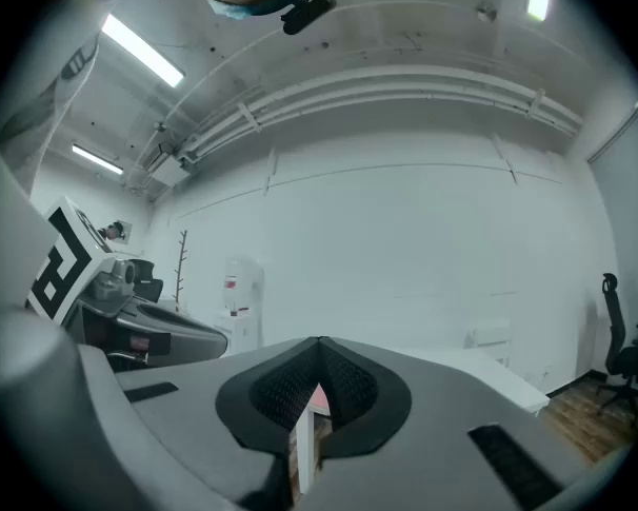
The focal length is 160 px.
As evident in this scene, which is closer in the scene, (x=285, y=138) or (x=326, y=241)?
(x=326, y=241)

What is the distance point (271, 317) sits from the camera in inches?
49.51

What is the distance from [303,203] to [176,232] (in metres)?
2.362

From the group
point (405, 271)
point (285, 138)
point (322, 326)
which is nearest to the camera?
point (405, 271)

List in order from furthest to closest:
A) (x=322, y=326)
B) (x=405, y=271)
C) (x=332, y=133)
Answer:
1. (x=332, y=133)
2. (x=322, y=326)
3. (x=405, y=271)

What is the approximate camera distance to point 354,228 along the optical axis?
1.163 m

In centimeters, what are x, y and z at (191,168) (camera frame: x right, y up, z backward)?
(-221.7, 150.9, -212.6)

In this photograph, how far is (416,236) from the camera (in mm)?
1001

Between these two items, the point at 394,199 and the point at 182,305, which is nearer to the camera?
the point at 394,199

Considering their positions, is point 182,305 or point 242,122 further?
point 182,305

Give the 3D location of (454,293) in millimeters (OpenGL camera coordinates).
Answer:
(896, -252, -845)

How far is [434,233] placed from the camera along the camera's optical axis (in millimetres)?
961

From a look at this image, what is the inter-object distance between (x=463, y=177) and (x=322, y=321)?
1.601 m

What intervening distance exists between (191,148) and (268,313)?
99.19 inches

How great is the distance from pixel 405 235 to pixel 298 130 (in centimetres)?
167.4

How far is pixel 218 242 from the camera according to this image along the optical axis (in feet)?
5.391

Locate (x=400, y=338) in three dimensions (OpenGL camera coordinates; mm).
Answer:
(537, -552, -908)

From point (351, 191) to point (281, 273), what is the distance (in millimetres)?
884

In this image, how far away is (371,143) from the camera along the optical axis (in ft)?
4.004

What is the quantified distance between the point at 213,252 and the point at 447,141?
263.4 cm

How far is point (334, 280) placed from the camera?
1.139 m

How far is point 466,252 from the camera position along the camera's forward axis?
85.6 centimetres

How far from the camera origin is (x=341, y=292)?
110.7cm
